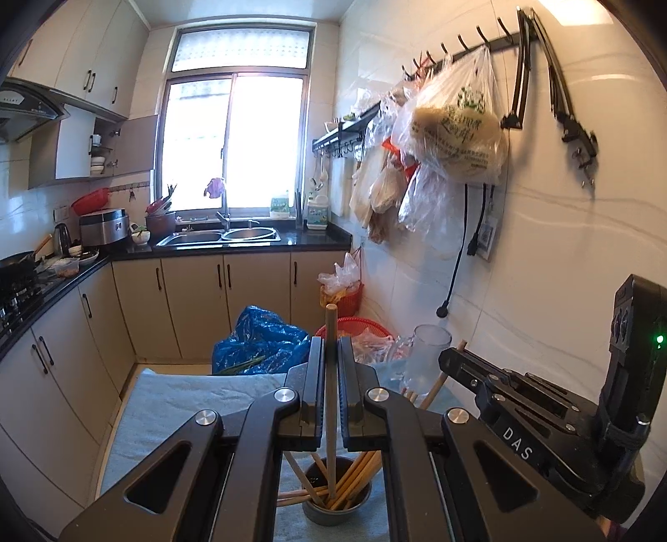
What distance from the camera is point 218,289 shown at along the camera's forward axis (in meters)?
1.32

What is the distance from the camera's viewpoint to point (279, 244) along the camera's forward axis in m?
1.36

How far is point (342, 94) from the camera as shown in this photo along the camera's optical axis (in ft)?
4.77

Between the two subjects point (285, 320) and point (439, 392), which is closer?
point (439, 392)

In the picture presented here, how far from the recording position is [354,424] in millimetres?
71

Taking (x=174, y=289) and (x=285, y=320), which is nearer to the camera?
(x=174, y=289)

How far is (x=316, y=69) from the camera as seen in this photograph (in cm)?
148.4

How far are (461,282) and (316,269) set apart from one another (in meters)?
0.92

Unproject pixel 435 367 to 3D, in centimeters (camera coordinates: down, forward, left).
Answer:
(18.1, 46.7, -21.0)

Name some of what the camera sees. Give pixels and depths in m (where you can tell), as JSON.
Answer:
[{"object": "pale blue towel", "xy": [188, 400], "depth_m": 0.419}, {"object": "dark cup", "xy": [317, 519]}, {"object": "blue bag", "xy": [259, 338], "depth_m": 0.859}, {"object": "wooden chopstick", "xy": [332, 321], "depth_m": 0.115}]

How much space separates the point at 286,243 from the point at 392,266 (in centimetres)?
62.6

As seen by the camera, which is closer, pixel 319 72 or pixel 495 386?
pixel 495 386

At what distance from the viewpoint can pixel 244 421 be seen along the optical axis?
0.218ft

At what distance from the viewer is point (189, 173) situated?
160.6 cm

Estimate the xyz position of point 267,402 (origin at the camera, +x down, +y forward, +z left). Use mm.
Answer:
(41, 75, 21)

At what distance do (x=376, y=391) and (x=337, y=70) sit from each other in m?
2.15

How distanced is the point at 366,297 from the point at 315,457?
105.0cm

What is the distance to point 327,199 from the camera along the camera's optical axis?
1.72 m
